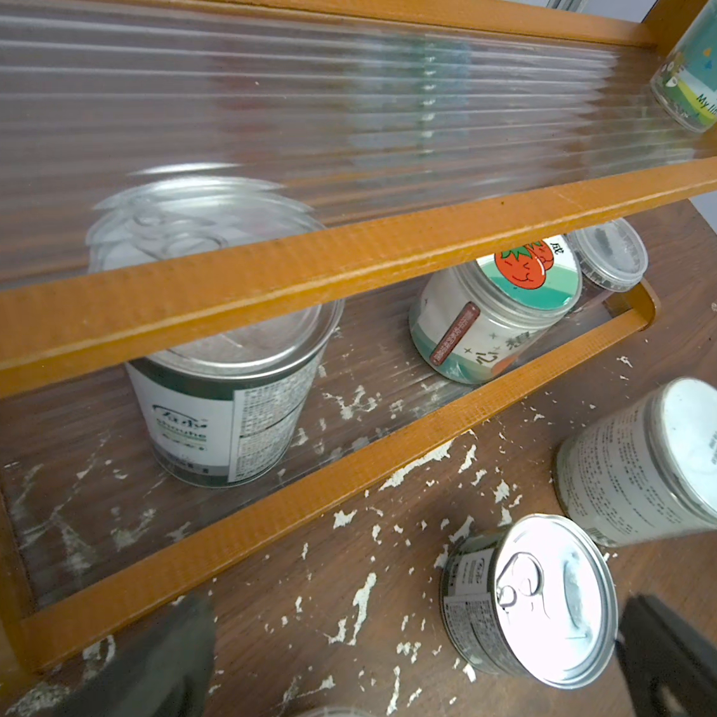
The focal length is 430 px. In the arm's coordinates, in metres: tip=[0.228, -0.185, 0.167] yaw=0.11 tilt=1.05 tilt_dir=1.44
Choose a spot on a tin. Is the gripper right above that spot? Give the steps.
Tin: pixel (528, 588)
Where the gripper would land: (301, 632)
Offset right in the image ≈ 0.099 m
Offset up in the image ≈ 0.017 m
Image right, in the arm's axes = (cos(yaw), sin(yaw)) = (cos(0.11), sin(0.11)) = (0.994, 0.110)
Image up, in the arm's axes = (-sin(yaw), cos(yaw)) = (-0.110, 0.994)
Move = offset right × image right + offset up × image up = 0.099 × (0.994, 0.110) + 0.017 × (-0.110, 0.994) = (0.097, 0.028) m
Target = tip + move = (0.228, -0.185) + (0.097, 0.028) = (0.325, -0.157) m
Distance to move = √(0.097² + 0.028²) = 0.101 m
Lined up (within 0.02 m)? 0.101 ≥ 0.02, so no
